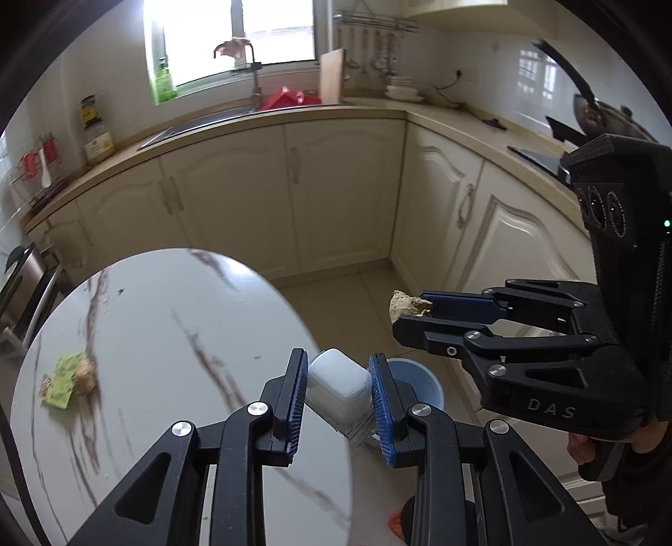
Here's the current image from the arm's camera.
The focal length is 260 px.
| the spot at pixel (113, 284) depth beyond the spot at pixel (166, 358) | 7.6 cm |
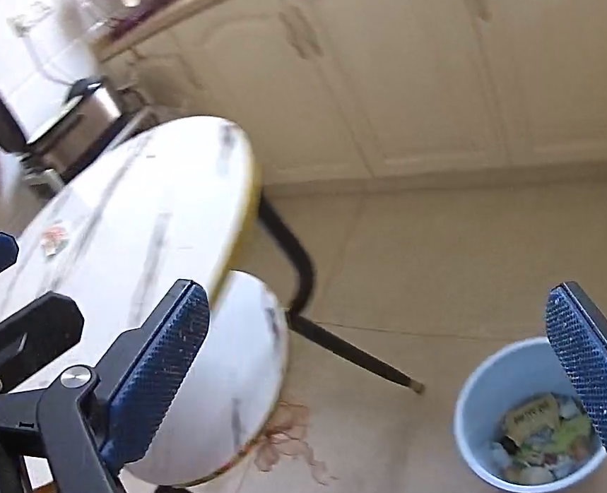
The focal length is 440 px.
| the spot at pixel (469, 193) depth beyond the spot at pixel (386, 462) | 34.0 cm |
